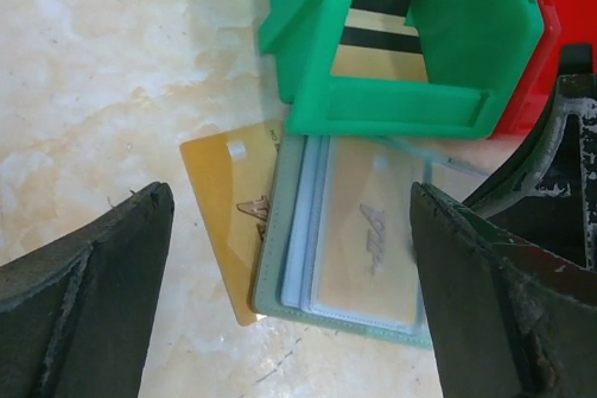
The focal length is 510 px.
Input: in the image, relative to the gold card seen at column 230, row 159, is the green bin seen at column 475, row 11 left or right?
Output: right
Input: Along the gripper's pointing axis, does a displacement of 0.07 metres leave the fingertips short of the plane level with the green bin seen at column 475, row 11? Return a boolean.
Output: True
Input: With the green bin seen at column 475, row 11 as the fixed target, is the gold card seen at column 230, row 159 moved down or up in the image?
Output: up
